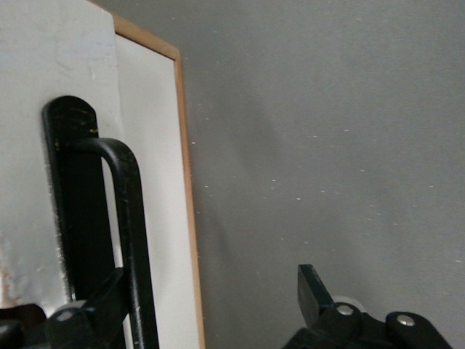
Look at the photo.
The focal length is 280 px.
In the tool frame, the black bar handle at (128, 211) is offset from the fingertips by 1.5 inches left, 2.0 inches up and 1.3 inches back.
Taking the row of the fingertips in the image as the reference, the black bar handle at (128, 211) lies above it.
